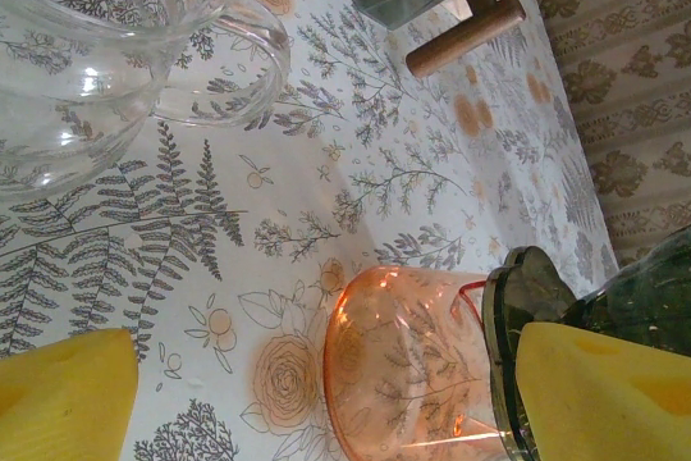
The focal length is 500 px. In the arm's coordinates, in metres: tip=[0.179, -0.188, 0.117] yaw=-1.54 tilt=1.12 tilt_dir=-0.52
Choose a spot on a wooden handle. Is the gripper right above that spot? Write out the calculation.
Wooden handle: pixel (495, 17)
Spot straight below the gripper: (87, 367)
Offset right in the image: about 0.181 m
Offset up in the image: about 0.203 m
Image right, in the arm's axes = (cos(yaw), sin(yaw)) = (cos(-1.54), sin(-1.54)) = (0.031, -1.000)
Image up, in the arm's axes = (-sin(yaw), cos(yaw)) = (1.000, 0.031)
Move = offset right * image right + offset up * image up = 0.181 * (0.031, -1.000) + 0.203 * (1.000, 0.031) = (0.209, -0.175) m
New position = tip + move = (0.179, -0.188) + (0.209, -0.175) = (0.388, -0.363) m
Length of the move = sqrt(0.209^2 + (-0.175)^2) = 0.273 m
Lined up (within 0.02 m)? 0.273 >= 0.02, so no
